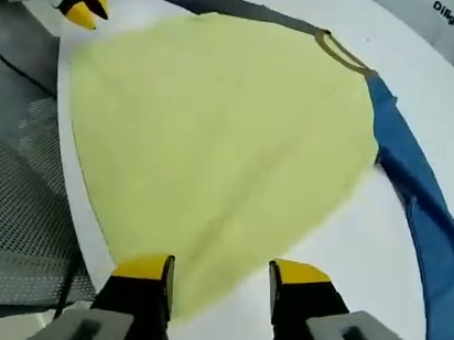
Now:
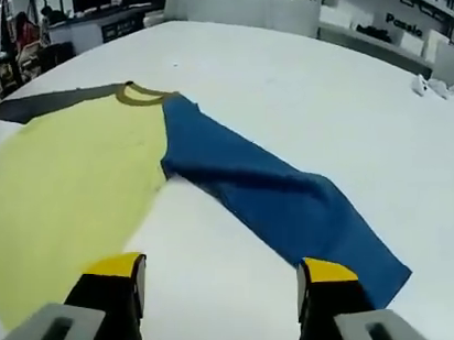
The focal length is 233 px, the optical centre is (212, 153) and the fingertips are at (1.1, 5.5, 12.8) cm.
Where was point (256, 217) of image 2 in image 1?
[421, 241]
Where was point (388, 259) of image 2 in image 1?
out of view
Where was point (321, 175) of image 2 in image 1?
out of view
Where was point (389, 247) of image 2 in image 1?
out of view
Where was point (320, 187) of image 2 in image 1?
out of view
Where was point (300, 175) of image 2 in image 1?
[450, 217]
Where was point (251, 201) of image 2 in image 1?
[421, 223]
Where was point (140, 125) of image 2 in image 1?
[345, 87]
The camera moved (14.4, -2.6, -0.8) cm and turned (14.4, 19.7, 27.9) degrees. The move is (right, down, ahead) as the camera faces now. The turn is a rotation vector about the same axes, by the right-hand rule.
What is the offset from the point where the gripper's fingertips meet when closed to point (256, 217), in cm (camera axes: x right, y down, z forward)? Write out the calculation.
Same point in image 1: (421, 241)
Lens distortion: too large to triangulate
Depth by eye ≈ 22.1 cm
Right of the camera ≈ 4.3 cm
Down from the camera ≈ 6.3 cm
From the fingertips = (right, down, depth) - fingertips = (4.3, 6.3, 22.1) - (1.1, 5.5, 12.8) = (3.2, 0.8, 9.3) cm
If I closed now, would that point be between the fingertips? no
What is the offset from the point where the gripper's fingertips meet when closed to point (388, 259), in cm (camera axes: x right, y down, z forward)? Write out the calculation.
Same point in image 1: out of view, so can't triangulate
Depth by eye ≈ 16.9 cm
Right of the camera ≈ 18.0 cm
Down from the camera ≈ 10.9 cm
From the fingertips = (right, down, depth) - fingertips = (18.0, 10.9, 16.9) - (1.1, 5.5, 12.8) = (16.9, 5.4, 4.1) cm
If I closed now, would that point be between the fingertips? no
